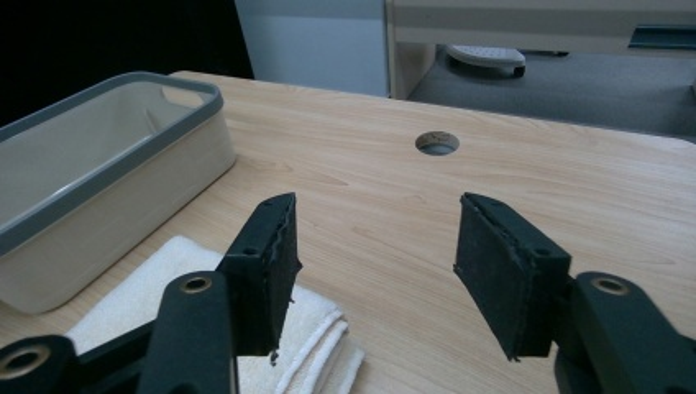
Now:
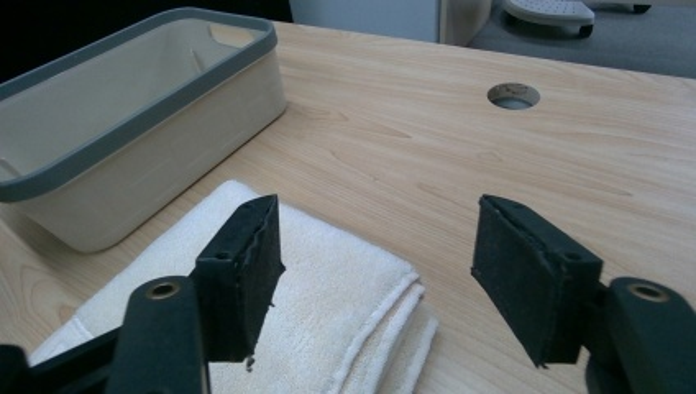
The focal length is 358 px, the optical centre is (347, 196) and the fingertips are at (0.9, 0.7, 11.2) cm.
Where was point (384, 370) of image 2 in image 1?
out of view
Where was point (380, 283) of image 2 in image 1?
[307, 322]
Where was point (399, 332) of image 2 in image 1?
[323, 365]
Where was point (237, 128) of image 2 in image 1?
[187, 184]
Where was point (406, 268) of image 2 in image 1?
[330, 308]
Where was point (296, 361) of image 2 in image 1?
out of view
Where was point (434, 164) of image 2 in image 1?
[367, 209]
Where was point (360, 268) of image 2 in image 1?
[290, 310]
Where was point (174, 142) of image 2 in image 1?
[125, 201]
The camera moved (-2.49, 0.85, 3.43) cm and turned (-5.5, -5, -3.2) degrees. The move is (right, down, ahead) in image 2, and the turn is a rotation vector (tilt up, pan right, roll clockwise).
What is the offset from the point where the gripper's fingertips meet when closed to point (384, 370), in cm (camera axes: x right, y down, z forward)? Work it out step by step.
Match in image 1: out of view, so can't triangulate
Estimated depth ≈ 16.7 cm
Right of the camera = (x - centre x) * depth / focal length = (384 - 347) * 16.7 / 358 = 1.7 cm
Down from the camera = (y - centre y) * depth / focal length = (370 - 196) * 16.7 / 358 = 8.1 cm
From the fingertips = (right, down, depth) - fingertips = (1.7, 8.1, 16.7) - (0.9, 0.7, 11.2) = (0.8, 7.4, 5.5) cm
Between the fingers? no
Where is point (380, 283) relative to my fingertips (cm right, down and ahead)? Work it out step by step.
Match in image 1: (307, 322)
Lens distortion: small
Without the rotation = (307, 322) rotated by (5.5, 5, 3.2) degrees = (333, 282)
Disparity in x = 333 - 380 = -47 px
Pixels from centre = 333 - 347 = -14 px
Depth = (focal length * move right - pixels from centre * move ahead) / disparity = (358 * (-2.49) - (-14) * 3.43) / (-47) = (-891.42 - (-48.02)) / (-47) = -843.4 / (-47) = 17.9 cm
Right of the camera = (x - centre x) * depth / focal length = (380 - 347) * 17.9 / 358 = 1.6 cm
Down from the camera = (y - centre y) * depth / focal length = (283 - 196) * 17.9 / 358 = 4.3 cm
From the fingertips = (right, down, depth) - fingertips = (1.6, 4.3, 17.9) - (0.9, 0.7, 11.2) = (0.7, 3.6, 6.7) cm
Between the fingers? no
